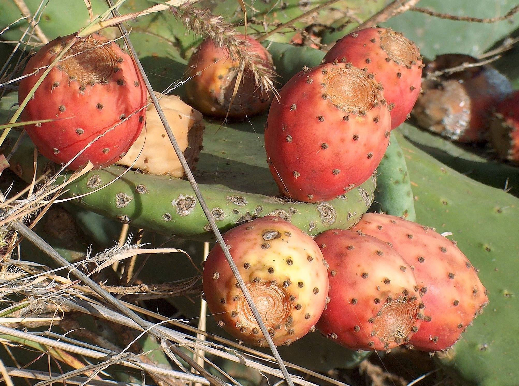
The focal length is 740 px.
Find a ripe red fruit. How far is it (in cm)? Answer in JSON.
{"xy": [326, 133], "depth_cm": 31.9}
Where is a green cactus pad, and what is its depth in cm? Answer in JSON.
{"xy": [218, 186], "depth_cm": 35.8}
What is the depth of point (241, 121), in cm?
47.6
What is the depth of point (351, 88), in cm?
32.3
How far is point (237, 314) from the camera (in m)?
0.299
